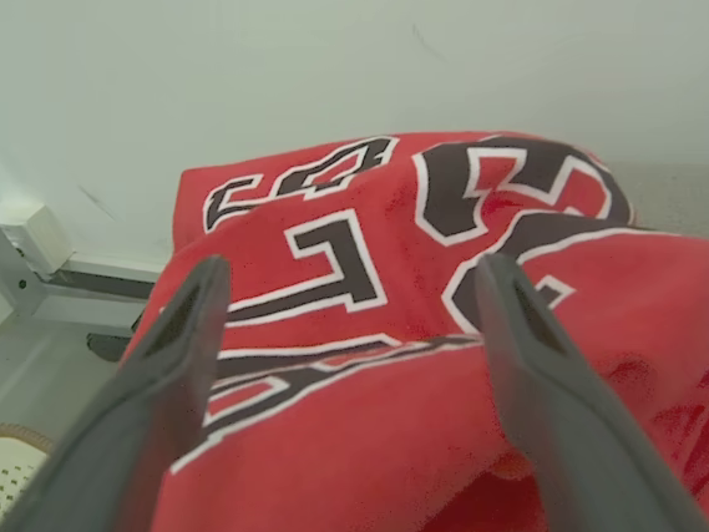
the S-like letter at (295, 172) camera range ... 8 inches.
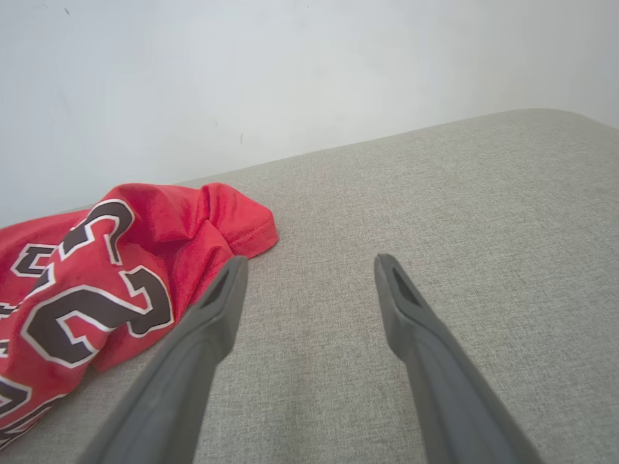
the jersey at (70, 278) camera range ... 6 inches.
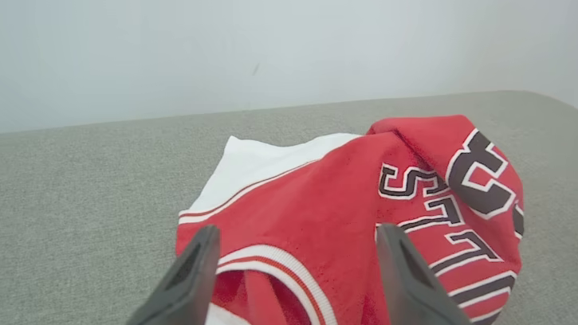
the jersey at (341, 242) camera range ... 8 inches.
